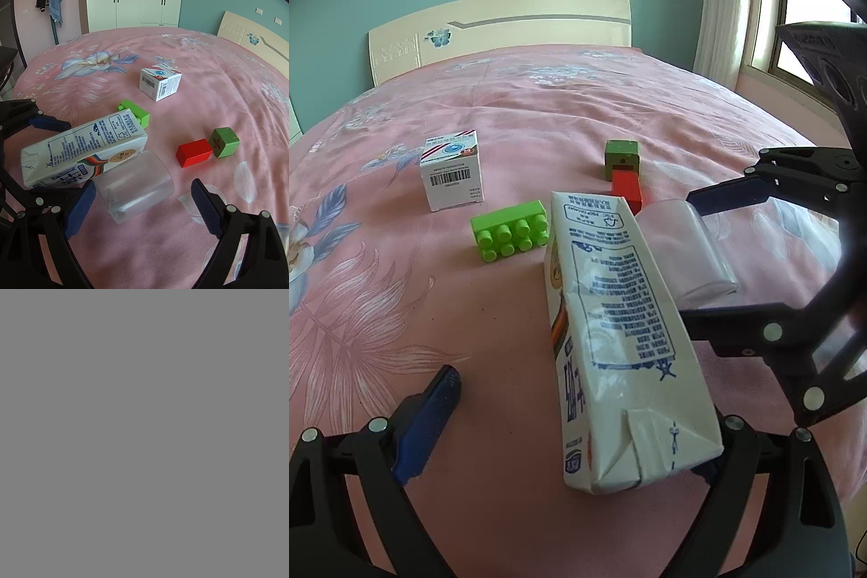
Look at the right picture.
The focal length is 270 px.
- For this image, is the white printed milk carton at pixel (614, 338) less than 39 millimetres away from the camera?
- No.
- Work out how much farther point (564, 87) lies from the camera than point (484, 346) does. Roughly is fine. Use a full sentence.
- Along the depth axis, point (564, 87) lies beyond point (484, 346) by 295 millimetres.
- distance camera the bright green plastic building brick at pixel (509, 232)
Roughly is fine. Use a full sentence.
- The camera sees the bright green plastic building brick at pixel (509, 232) at a depth of 147 millimetres.
